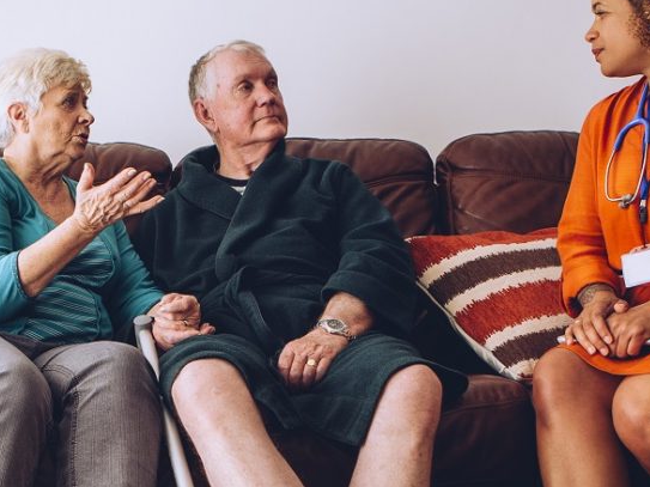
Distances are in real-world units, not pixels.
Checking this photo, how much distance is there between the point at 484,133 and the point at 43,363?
144cm

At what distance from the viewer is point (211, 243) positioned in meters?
2.12

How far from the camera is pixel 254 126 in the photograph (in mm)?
2217

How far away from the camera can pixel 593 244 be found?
1.89 meters

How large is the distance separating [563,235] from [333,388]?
0.60 meters

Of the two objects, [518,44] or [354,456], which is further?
[518,44]

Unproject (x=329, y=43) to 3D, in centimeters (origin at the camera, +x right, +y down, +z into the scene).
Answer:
(2, -60, 282)

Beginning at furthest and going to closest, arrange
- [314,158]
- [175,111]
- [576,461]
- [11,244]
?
[175,111] > [314,158] > [11,244] > [576,461]

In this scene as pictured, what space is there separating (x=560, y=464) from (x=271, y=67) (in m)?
1.18

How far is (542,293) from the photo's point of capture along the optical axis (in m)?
2.07

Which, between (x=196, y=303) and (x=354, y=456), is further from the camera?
(x=196, y=303)

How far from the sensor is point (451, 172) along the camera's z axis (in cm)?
253

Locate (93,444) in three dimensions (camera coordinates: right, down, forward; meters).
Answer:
(-0.37, 0.32, 1.54)

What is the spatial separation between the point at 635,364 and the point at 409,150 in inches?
41.9

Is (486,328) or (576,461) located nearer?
(576,461)

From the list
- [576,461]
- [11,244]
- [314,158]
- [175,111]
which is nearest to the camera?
[576,461]

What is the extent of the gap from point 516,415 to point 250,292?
603mm

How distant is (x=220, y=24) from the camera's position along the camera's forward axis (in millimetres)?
2797

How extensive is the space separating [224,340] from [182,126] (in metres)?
1.18

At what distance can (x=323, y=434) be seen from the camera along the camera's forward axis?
5.40 ft

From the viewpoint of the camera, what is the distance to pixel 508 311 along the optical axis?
2.02 m

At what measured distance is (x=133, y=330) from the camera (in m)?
1.98

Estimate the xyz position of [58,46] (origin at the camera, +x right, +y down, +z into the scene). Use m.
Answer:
(-0.77, -0.57, 2.78)
